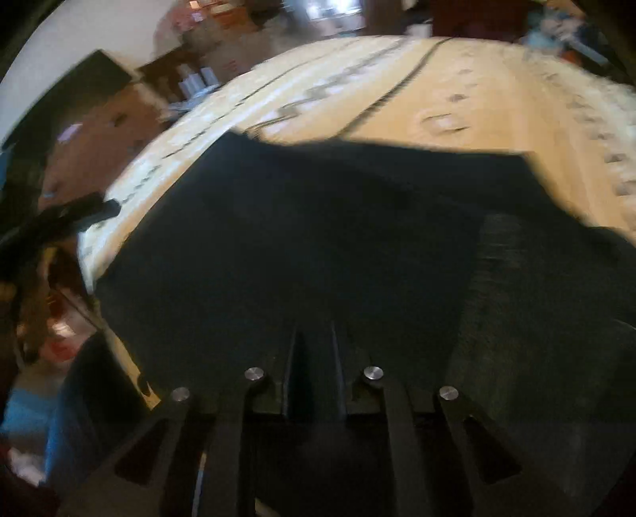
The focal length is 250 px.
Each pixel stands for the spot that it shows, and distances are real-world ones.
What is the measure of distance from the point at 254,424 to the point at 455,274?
0.153m

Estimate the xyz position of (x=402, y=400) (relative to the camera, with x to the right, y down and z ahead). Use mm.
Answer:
(29, 45, 71)

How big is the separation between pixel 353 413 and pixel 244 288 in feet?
0.442

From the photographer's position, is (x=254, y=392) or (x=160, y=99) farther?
(x=160, y=99)

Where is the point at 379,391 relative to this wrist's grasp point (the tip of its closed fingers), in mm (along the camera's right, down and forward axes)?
(21, 8, -52)

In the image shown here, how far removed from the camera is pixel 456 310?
140 millimetres

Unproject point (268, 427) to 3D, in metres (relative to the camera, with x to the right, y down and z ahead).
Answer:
(-0.016, 0.054, 0.068)

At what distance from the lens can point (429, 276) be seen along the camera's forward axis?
15.6 cm

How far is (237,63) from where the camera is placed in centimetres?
112.6

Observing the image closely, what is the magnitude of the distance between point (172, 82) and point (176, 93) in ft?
0.330

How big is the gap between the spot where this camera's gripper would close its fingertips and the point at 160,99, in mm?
1767

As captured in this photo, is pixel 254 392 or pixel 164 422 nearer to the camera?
pixel 164 422

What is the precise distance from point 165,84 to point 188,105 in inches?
12.26

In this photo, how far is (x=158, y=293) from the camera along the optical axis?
0.637 feet

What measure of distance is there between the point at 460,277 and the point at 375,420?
0.407 feet

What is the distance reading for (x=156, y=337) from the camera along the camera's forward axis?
0.558 feet

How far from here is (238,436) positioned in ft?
0.186

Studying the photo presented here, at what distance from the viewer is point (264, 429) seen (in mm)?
68

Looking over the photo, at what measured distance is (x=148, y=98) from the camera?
98.6 centimetres

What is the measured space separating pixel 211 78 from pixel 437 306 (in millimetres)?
1802

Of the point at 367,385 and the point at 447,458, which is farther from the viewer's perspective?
the point at 367,385

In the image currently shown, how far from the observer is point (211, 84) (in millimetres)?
1191

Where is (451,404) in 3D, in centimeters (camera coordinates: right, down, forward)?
(4.7, 4.9, 6.7)

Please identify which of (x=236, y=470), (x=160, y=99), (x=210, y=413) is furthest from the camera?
(x=160, y=99)

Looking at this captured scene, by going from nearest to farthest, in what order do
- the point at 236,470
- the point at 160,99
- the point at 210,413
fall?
the point at 236,470 < the point at 210,413 < the point at 160,99

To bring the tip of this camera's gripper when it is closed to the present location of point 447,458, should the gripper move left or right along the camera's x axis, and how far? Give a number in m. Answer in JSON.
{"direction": "right", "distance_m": 0.036}

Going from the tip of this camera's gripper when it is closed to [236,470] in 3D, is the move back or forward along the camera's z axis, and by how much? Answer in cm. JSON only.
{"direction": "back", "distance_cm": 8.6}
